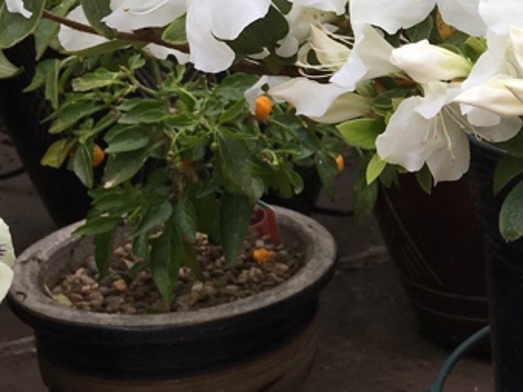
How far away does the terracotta pot near (178,371) sit from the point where this was shot? Give it in metres. Tell me briefly.
The camera sees the terracotta pot near (178,371) at a depth of 1.33 m.

How far away does the spot at pixel (263,235) sit from the point where this was shot? Give it in metres. Tell me briefly.
The camera sees the spot at pixel (263,235) at a depth of 1.47 m.

How far away does the spot at pixel (216,110) sit from the point where this was shot? Give it in metres. Tell me briefly.
The camera sees the spot at pixel (216,110) at a depth of 1.33 m.

How far away does the spot at pixel (469,307) sit from the point where this was shot? Give it in metres. Tell me briefly.
The camera sees the spot at pixel (469,307) at a depth of 1.58 m.

